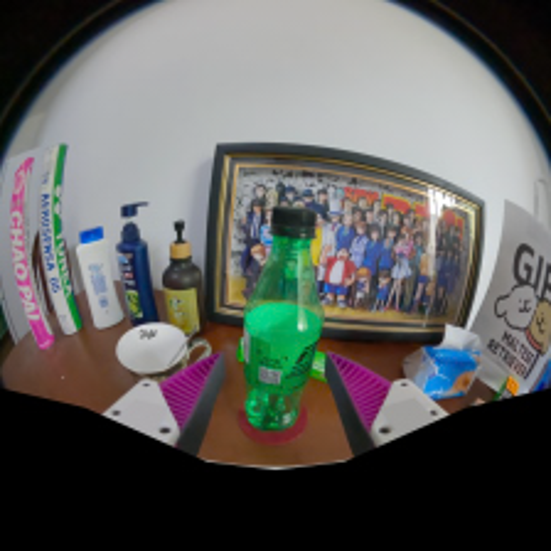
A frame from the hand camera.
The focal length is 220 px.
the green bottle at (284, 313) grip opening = 0.059 metres.
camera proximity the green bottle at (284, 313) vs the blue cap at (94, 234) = The green bottle.
